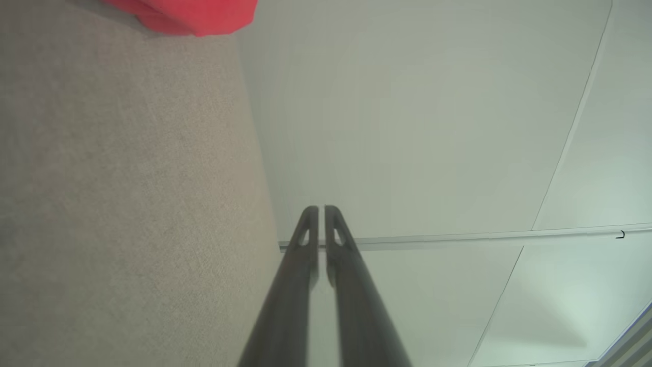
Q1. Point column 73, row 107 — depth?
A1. 0.128 m.

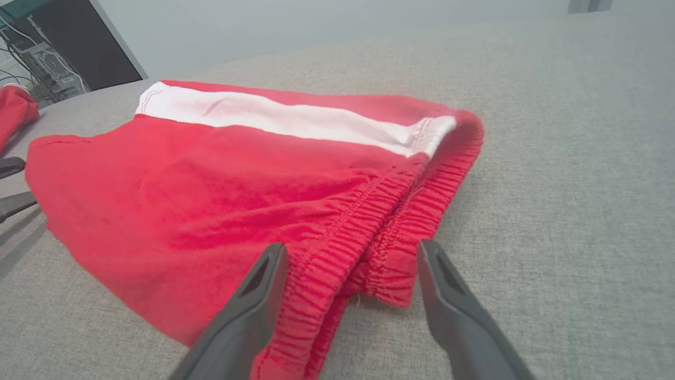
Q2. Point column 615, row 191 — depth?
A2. 0.142 m.

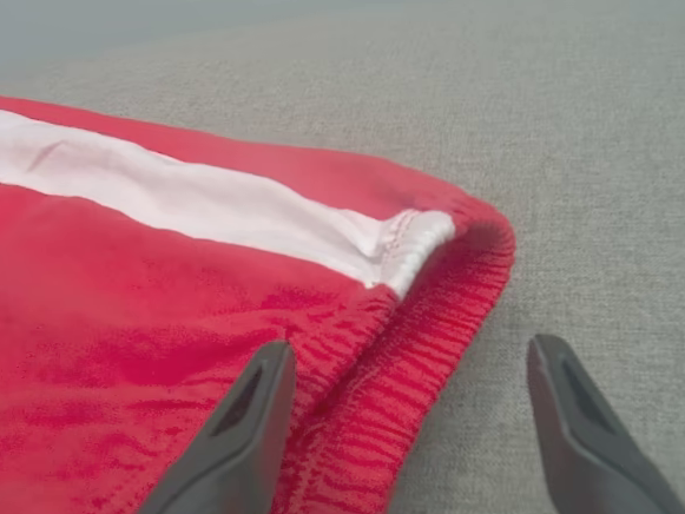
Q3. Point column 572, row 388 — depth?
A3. 0.084 m.

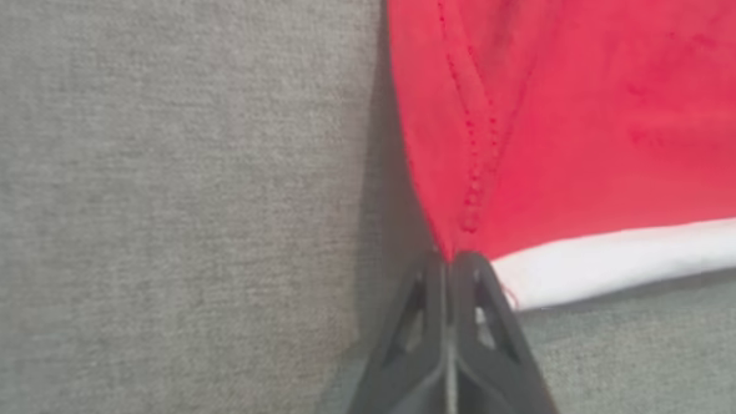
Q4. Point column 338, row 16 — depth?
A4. 0.149 m.

